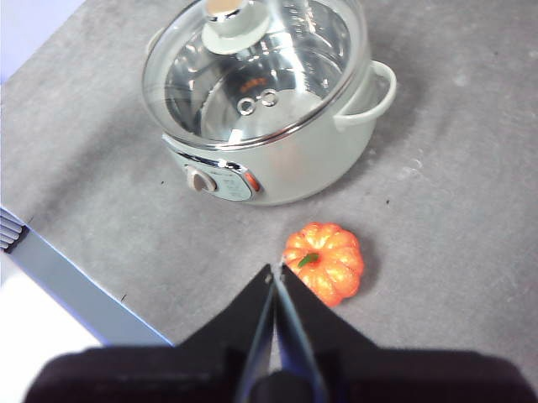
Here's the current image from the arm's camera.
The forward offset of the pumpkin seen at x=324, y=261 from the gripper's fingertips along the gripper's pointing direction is 19.6 centimetres.
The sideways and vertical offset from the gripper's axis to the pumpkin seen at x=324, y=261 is 4.7 centimetres right and 11.1 centimetres down.
